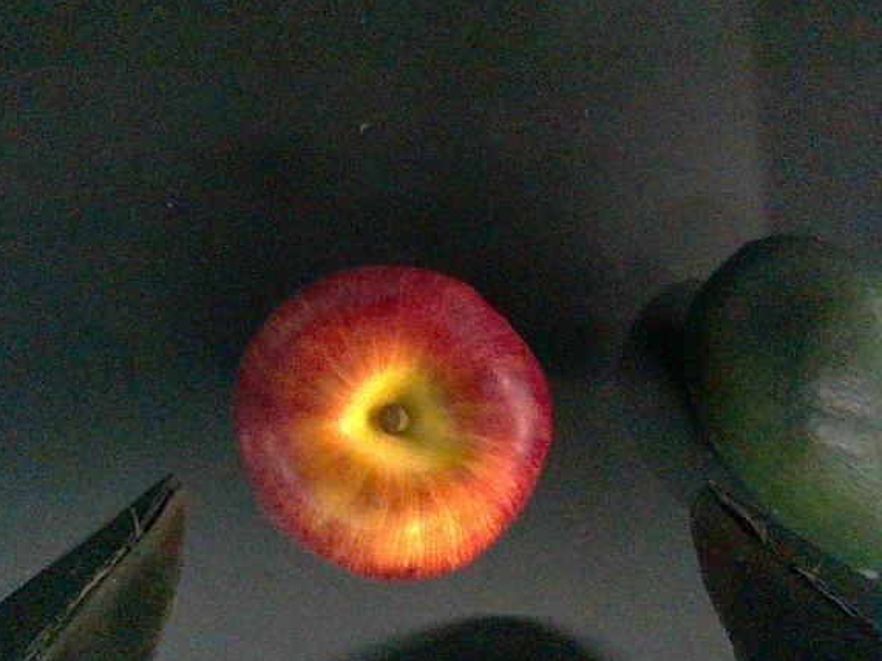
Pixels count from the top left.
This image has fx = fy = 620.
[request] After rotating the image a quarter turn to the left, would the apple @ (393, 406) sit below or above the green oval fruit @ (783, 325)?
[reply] below
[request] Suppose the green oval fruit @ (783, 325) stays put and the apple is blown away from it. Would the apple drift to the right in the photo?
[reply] no
